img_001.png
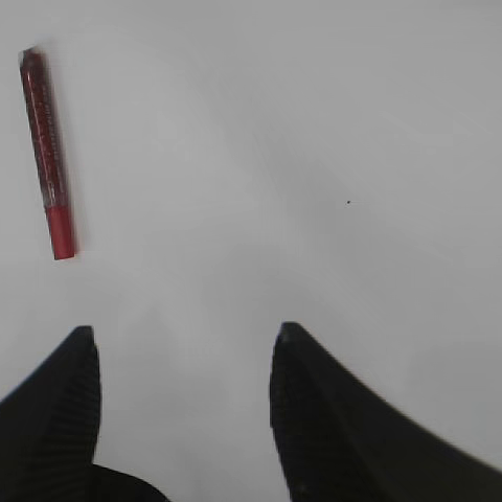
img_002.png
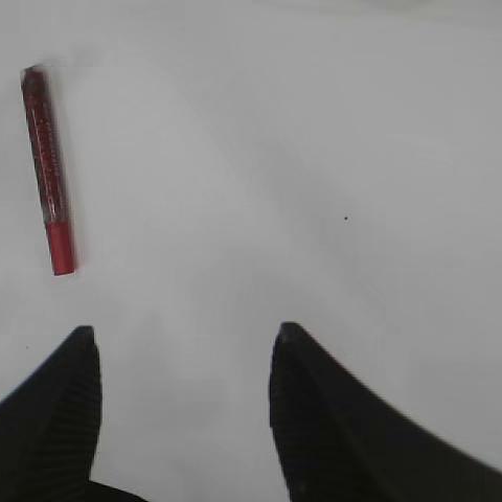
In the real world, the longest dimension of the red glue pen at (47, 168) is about 12.9 cm.
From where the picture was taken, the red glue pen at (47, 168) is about 31.4 cm away.
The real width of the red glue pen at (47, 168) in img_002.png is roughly 1.6 cm.
